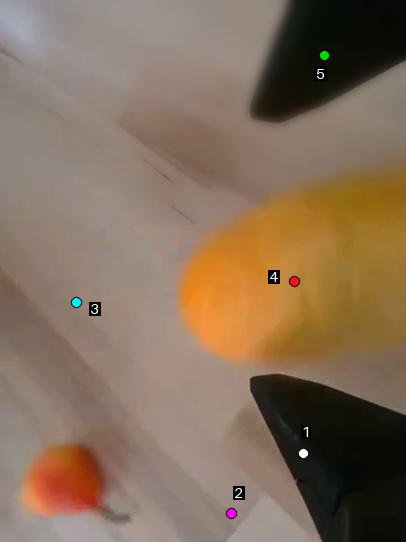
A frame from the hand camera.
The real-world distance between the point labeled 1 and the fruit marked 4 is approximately 59 mm.
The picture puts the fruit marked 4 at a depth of 118 mm.
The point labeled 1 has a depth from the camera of 70 mm.
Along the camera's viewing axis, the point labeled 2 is 146 mm out.
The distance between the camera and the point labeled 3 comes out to 191 mm.
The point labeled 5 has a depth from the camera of 81 mm.
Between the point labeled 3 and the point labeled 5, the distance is 158 mm.
